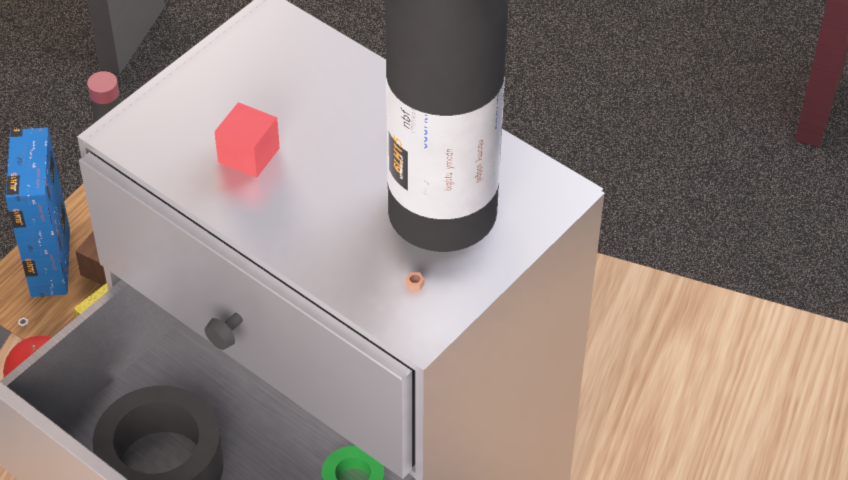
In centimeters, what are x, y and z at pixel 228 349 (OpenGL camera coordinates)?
(-16.6, -9.3, -157.9)

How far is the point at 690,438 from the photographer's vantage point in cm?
190.5

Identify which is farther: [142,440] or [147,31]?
[147,31]

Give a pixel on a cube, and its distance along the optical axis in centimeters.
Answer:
(247,139), 149.6 centimeters

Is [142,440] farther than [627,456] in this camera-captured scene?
No

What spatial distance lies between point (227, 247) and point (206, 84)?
174 mm

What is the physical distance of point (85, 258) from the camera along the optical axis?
2004 millimetres

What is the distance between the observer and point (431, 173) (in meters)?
1.400

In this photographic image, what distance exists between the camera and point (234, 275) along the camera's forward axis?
1.483 m

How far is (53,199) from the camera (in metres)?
1.956

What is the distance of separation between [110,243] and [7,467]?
23.9 centimetres

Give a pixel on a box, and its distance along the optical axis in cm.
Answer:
[38, 211], 191.0 cm

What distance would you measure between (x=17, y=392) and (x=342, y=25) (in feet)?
6.360

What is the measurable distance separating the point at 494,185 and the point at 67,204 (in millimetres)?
799

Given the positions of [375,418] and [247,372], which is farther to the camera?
[247,372]

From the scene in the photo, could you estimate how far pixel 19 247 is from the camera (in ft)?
6.400

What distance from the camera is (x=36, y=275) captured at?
1988 millimetres

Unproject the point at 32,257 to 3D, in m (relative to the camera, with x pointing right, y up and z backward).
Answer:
(-0.413, -0.018, -1.965)

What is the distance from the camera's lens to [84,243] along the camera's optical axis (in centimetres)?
201.2
